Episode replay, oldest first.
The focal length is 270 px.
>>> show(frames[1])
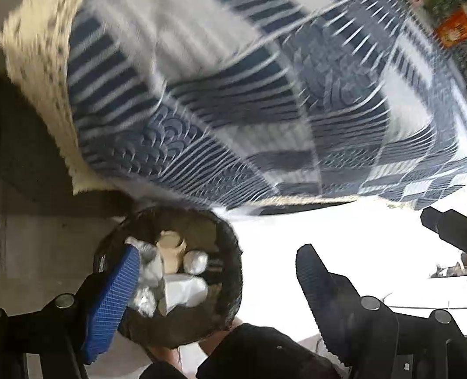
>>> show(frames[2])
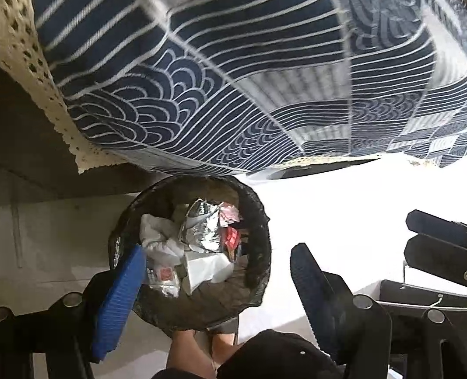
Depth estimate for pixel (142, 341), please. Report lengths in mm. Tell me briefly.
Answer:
About 816 mm.
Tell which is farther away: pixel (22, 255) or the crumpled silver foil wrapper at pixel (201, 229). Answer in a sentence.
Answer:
Pixel (22, 255) is further away.
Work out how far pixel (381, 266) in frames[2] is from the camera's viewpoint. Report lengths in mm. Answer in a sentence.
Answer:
That's 1143 mm.
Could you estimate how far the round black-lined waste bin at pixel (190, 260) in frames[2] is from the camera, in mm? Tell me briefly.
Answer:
Roughly 432 mm.
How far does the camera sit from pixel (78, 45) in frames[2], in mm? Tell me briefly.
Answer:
About 79 mm from the camera.
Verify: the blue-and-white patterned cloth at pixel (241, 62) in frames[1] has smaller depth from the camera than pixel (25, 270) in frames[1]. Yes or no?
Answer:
Yes.
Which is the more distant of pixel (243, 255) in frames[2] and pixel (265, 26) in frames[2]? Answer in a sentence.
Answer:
Pixel (243, 255) in frames[2] is the more distant one.
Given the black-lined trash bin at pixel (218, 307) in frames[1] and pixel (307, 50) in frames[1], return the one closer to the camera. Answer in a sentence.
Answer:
Pixel (307, 50) in frames[1] sits closer.
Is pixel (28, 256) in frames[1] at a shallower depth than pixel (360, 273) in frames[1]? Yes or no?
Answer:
Yes.
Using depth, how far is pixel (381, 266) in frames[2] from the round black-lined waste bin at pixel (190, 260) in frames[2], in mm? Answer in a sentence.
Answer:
I get 1096 mm.
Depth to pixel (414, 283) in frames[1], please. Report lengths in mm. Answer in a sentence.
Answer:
The depth is 1469 mm.
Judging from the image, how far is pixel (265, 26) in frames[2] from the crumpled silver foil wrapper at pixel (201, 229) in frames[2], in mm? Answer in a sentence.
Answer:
I'd say 344 mm.
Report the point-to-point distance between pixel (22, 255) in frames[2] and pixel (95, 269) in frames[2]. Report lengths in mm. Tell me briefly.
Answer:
Approximately 267 mm.
